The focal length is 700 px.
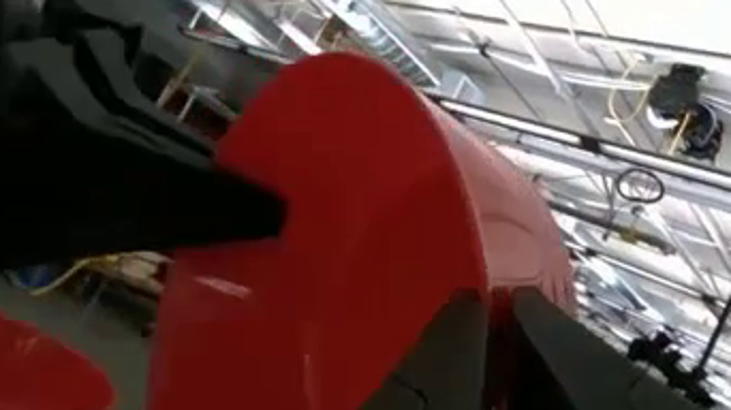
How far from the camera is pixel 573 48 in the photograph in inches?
173.57

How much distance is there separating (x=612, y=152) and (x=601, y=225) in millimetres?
852

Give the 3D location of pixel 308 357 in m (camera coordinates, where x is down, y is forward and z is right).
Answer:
(0.036, 0.165, -0.013)

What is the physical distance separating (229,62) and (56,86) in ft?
16.508

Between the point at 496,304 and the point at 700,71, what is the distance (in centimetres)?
431.9

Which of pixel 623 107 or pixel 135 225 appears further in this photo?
pixel 623 107

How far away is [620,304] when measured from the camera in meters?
4.754

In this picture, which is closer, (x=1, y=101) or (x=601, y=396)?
(x=601, y=396)

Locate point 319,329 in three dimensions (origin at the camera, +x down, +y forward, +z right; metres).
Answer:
(0.030, 0.165, -0.010)

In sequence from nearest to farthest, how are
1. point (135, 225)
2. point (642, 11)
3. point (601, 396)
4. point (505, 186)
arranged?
point (601, 396) → point (505, 186) → point (135, 225) → point (642, 11)

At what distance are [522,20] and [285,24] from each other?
1756mm

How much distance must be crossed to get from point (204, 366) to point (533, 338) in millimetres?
108

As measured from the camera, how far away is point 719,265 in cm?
454.3

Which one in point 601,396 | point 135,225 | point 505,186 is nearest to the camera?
point 601,396

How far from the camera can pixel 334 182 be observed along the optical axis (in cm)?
16.8

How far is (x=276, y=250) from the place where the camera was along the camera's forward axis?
7.00 inches

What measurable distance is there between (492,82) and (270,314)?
17.597 feet

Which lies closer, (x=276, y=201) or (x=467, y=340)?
(x=467, y=340)

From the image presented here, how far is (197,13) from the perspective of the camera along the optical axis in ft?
16.196

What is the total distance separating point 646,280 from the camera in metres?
4.712

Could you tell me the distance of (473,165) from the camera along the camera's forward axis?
0.121 meters

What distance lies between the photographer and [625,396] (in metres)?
0.067

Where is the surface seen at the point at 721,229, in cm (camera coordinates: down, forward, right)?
(16.6, 442.7, 238.7)
